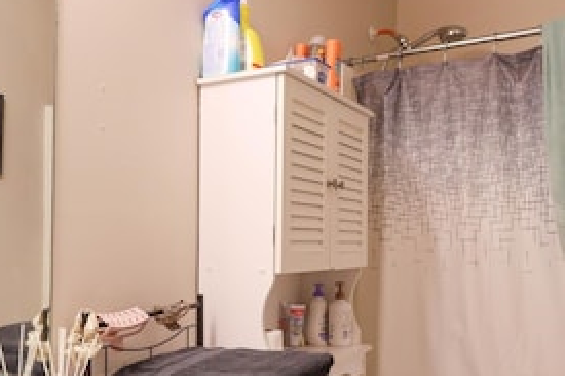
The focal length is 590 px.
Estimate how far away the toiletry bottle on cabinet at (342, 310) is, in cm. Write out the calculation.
Endpoints: (339, 281), (343, 346)
Actual size ≈ 19.0 cm
Size in pixels = sqrt((343 - 339)^2 + (346 - 281)^2) = 65 px
Depth = focal length * actual size / size in pixels = 590 * 19.0 / 65 = 172.5 cm
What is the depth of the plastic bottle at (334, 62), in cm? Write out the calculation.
Endpoints: (333, 38), (333, 90)
Actual size ≈ 13.7 cm
Size in pixels = 90 - 38 = 52 px
Depth = focal length * actual size / size in pixels = 590 * 13.7 / 52 = 155.4 cm
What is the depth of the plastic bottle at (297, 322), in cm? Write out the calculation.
Endpoints: (295, 303), (295, 347)
Actual size ≈ 12.1 cm
Size in pixels = 347 - 303 = 44 px
Depth = focal length * actual size / size in pixels = 590 * 12.1 / 44 = 162.2 cm
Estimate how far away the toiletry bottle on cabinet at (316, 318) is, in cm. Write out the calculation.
Endpoints: (317, 282), (315, 347)
Actual size ≈ 18.3 cm
Size in pixels = sqrt((317 - 315)^2 + (347 - 282)^2) = 65 px
Depth = focal length * actual size / size in pixels = 590 * 18.3 / 65 = 166.1 cm
